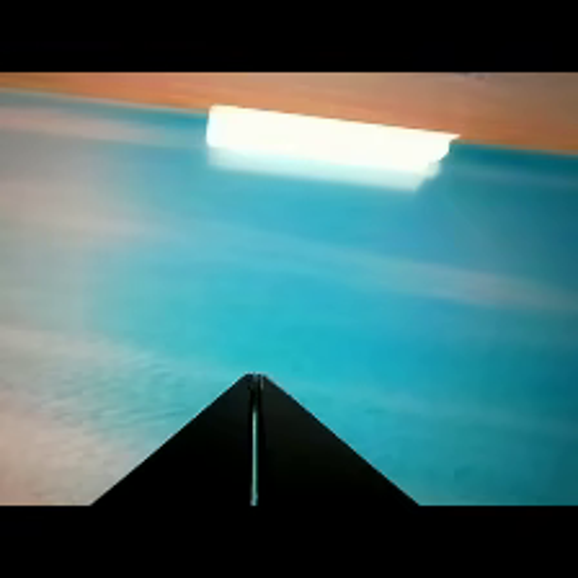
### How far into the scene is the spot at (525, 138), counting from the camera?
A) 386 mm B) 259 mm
A) 386 mm

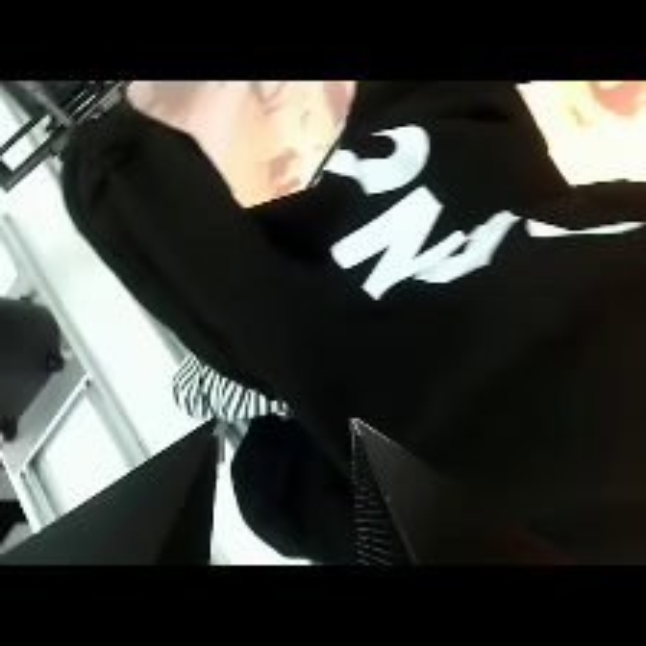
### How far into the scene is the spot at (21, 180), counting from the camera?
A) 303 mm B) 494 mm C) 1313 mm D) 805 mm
D) 805 mm

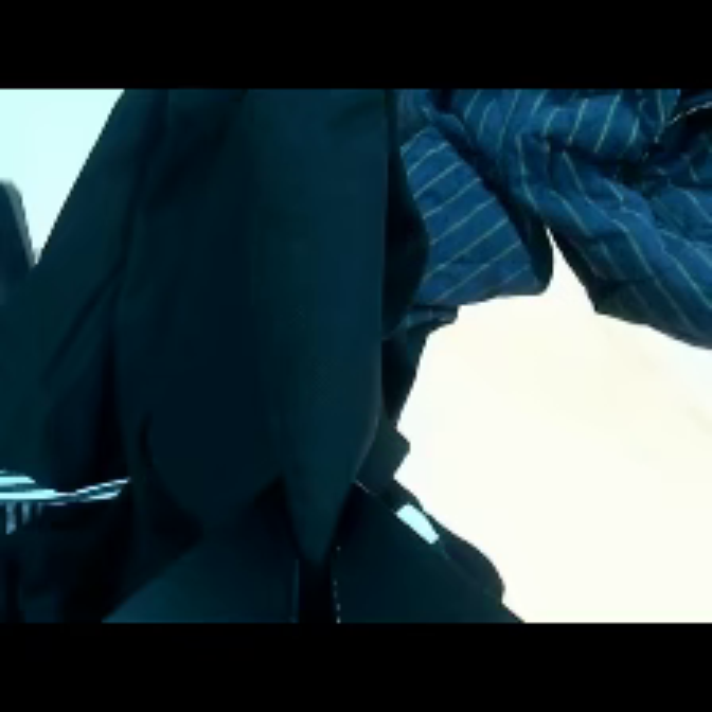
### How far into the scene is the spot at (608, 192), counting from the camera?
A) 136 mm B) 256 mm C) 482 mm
C) 482 mm

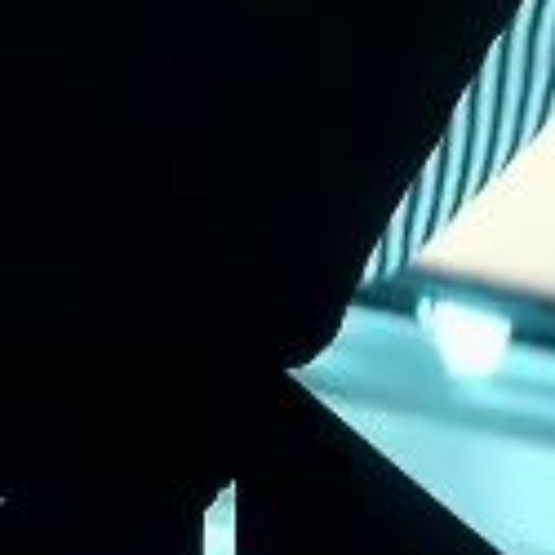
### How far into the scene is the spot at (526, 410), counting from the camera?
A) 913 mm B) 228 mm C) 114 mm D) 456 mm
D) 456 mm

